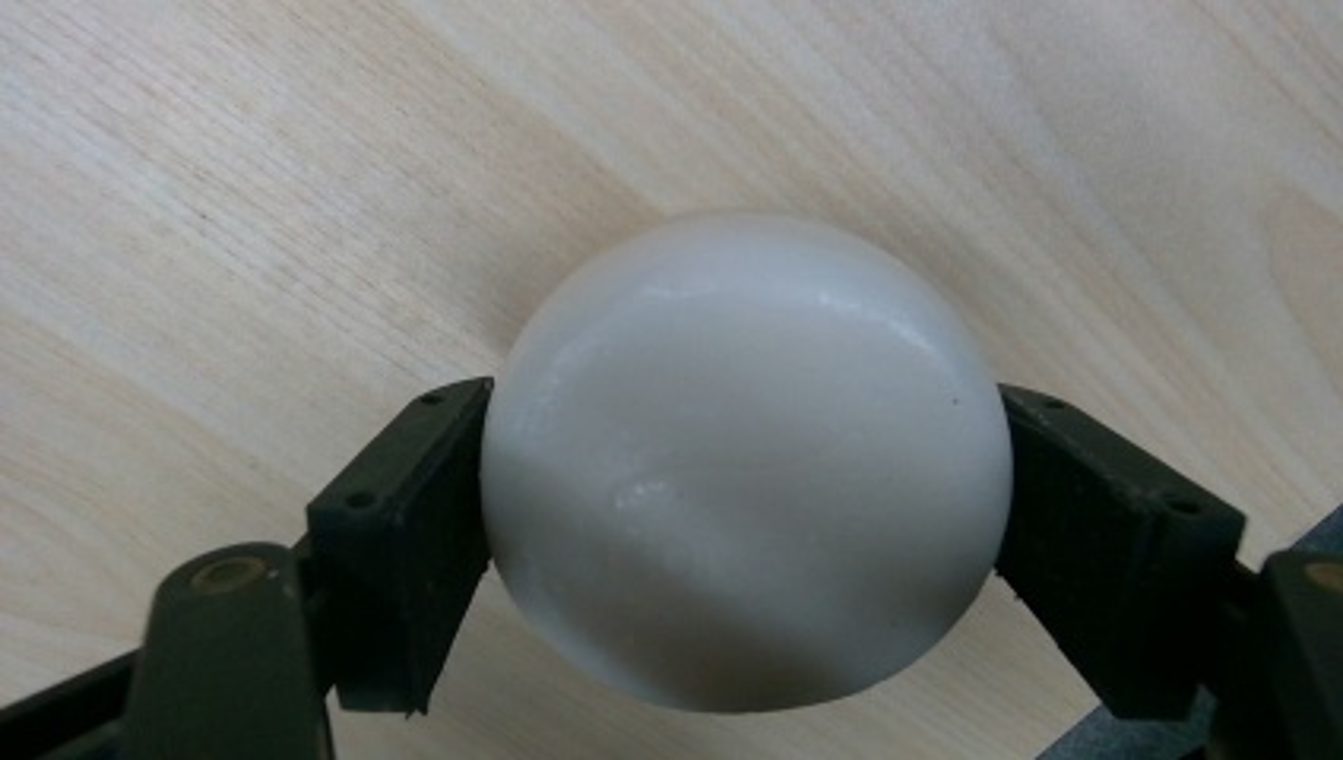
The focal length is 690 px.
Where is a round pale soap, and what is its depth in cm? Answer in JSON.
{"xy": [749, 454], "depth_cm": 7.5}
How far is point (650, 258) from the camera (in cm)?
7.4
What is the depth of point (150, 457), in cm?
13.3
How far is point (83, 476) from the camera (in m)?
0.134
